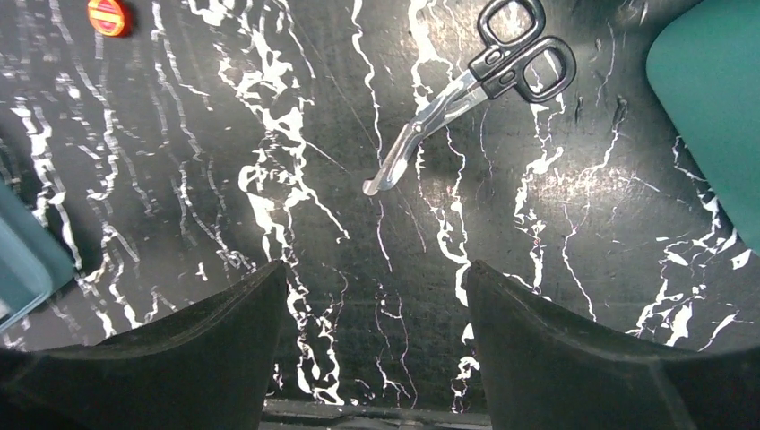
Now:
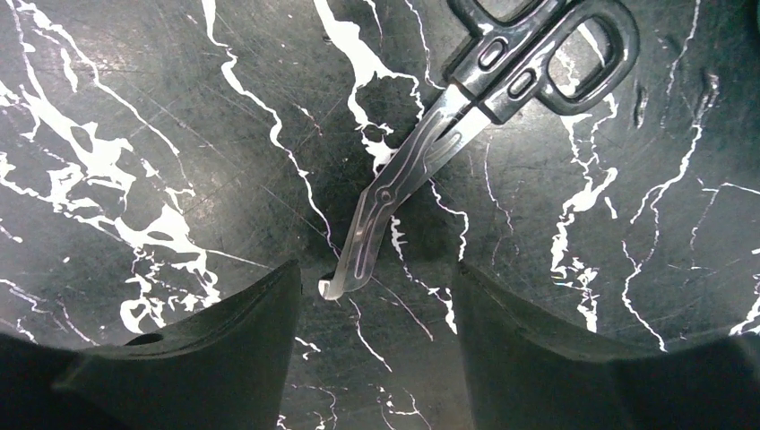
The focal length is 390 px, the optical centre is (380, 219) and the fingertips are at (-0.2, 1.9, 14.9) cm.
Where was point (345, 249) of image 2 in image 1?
[386, 160]
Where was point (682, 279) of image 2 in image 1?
[606, 249]
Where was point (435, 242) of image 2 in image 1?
[442, 172]
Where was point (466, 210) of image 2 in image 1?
[465, 153]
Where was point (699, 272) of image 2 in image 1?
[618, 246]
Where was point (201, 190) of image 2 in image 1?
[317, 102]
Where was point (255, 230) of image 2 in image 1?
[339, 136]
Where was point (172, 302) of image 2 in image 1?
[272, 173]
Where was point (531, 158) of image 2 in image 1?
[510, 128]
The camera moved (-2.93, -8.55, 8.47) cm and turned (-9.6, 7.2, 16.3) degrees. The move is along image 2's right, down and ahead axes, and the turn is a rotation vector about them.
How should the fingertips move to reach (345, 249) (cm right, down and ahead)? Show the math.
In image 1: (386, 160)
Lens distortion: small
Corrected for the turn = (386, 160) rotated by (9.6, -7.2, -16.3) degrees = (309, 99)
Shift in y = 99 - 249 = -150 px
Pixels from centre = 99 - 219 = -120 px
Depth = (focal length * move down - pixels from centre * move ahead) / shift = (390 * (-8.55) - (-120) * 8.47) / (-150) = (-3334.5 - (-1016.4)) / (-150) = -2318.1 / (-150) = 15.5 cm
Right of the camera = (x - centre x) * depth / focal length = (345 - 380) * 15.5 / 390 = -1.4 cm
Down from the camera = (y - centre y) * depth / focal length = (249 - 219) * 15.5 / 390 = 1.2 cm
Offset = (right, down, depth) - fingertips = (-1.4, 1.2, 15.5) - (-0.2, 1.9, 14.9) = (-1.2, -0.7, 0.6) cm
If I closed now, would that point be between the fingertips? maybe
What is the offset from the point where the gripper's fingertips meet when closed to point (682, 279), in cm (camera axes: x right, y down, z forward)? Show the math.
In image 1: (606, 249)
Lens distortion: small
Corrected for the turn = (606, 249) rotated by (9.6, -7.2, -16.3) degrees = (538, 129)
Shift in y = 129 - 279 = -150 px
Pixels from centre = 129 - 219 = -90 px
Depth = (focal length * move down - pixels from centre * move ahead) / shift = (390 * (-8.55) - (-90) * 8.47) / (-150) = (-3334.5 - (-762.3)) / (-150) = -2572.2 / (-150) = 17.1 cm
Right of the camera: about 13.4 cm
Down from the camera: about 2.7 cm
Offset = (right, down, depth) - fingertips = (13.4, 2.7, 17.1) - (-0.2, 1.9, 14.9) = (13.6, 0.8, 2.2) cm
If I closed now, would that point be between the fingertips? no
